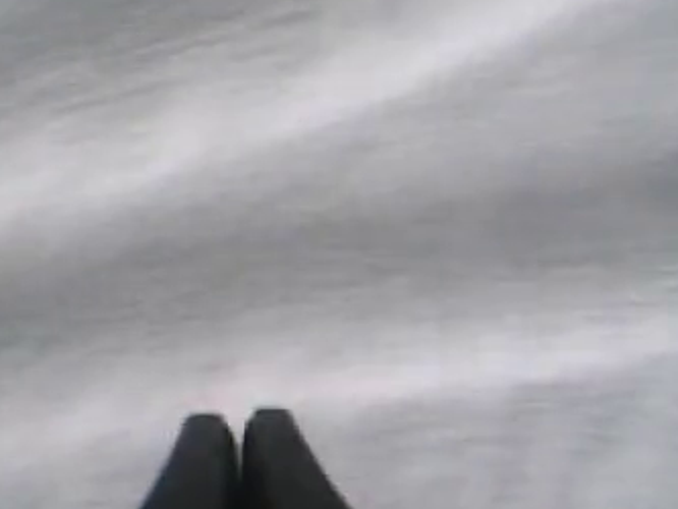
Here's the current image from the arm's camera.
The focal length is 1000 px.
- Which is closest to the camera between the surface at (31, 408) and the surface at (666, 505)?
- The surface at (31, 408)
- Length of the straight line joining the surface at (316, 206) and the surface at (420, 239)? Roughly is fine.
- 2 centimeters
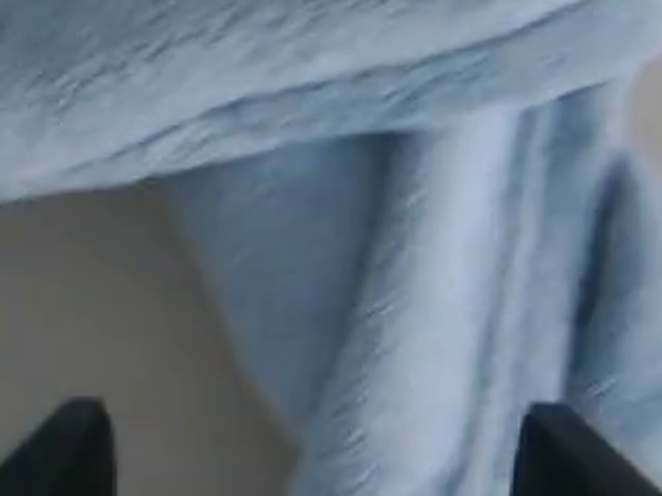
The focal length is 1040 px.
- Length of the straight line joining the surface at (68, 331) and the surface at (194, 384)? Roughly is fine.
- 4 centimeters
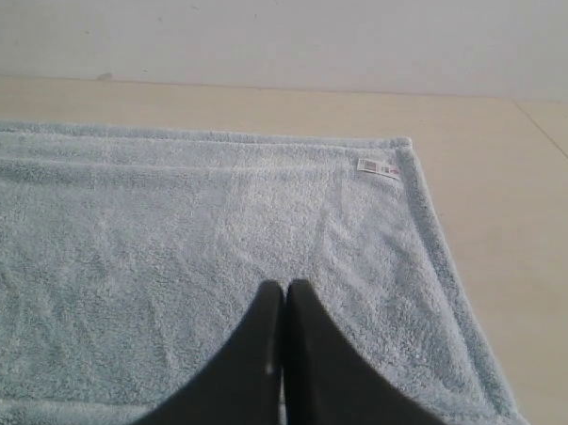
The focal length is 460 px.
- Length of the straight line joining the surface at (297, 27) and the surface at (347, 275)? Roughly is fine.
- 36 centimeters
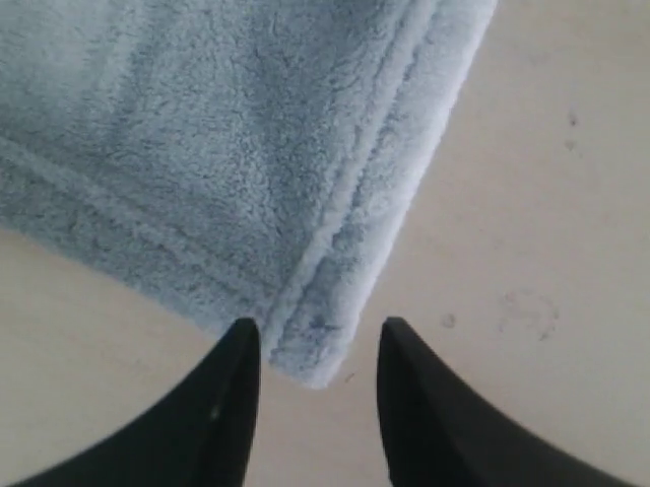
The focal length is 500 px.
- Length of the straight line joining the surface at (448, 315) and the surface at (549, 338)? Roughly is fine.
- 3 centimeters
